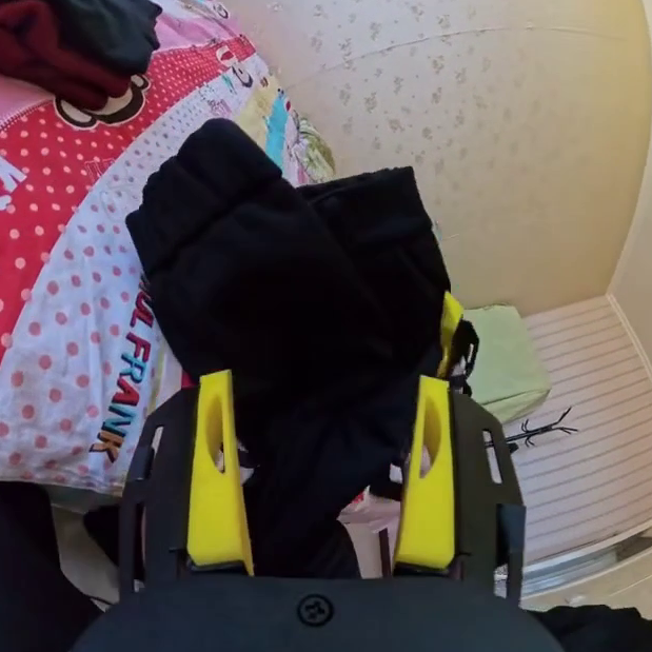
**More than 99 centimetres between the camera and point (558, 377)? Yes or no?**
yes

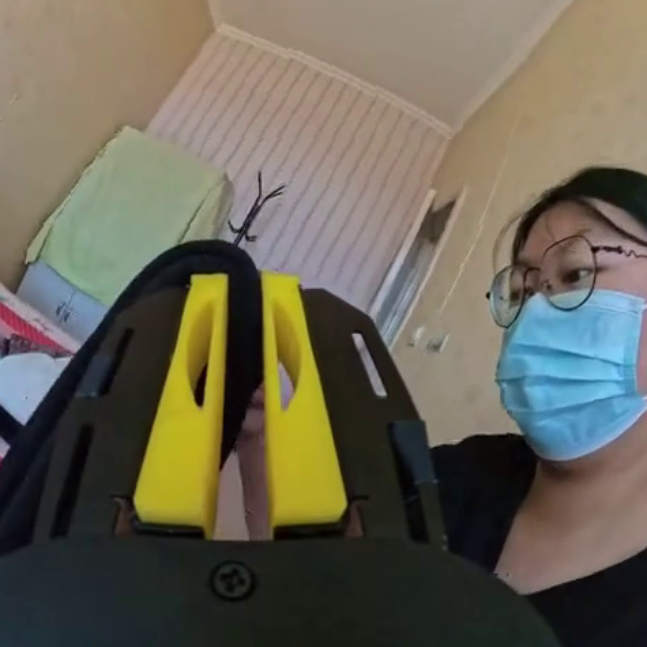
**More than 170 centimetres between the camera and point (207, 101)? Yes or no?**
yes

